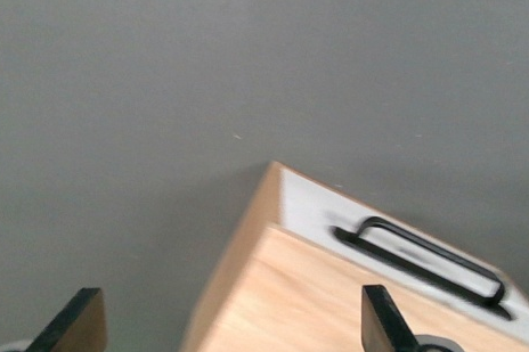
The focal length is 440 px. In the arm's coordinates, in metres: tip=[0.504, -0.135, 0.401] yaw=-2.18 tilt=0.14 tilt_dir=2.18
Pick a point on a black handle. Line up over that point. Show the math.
Black handle: pixel (353, 239)
Spot straight below the gripper: (269, 128)
Error right in the image ≈ 0.084 m
Error up in the image ≈ -0.080 m
Image right, in the arm's axes = (cos(yaw), sin(yaw)) = (cos(-2.18), sin(-2.18)) = (-0.572, -0.820)
Image up, in the arm's axes = (-sin(yaw), cos(yaw)) = (0.820, -0.572)
Move = error right × image right + error up × image up = 0.084 × (-0.572, -0.820) + (-0.080) × (0.820, -0.572) = (-0.114, -0.023) m
Target = tip + move = (0.504, -0.135) + (-0.114, -0.023) = (0.390, -0.158) m
Length of the move = √((-0.114)² + (-0.023)²) = 0.116 m
Lined up before moving (within 0.02 m)? 0.116 ≥ 0.02, so no
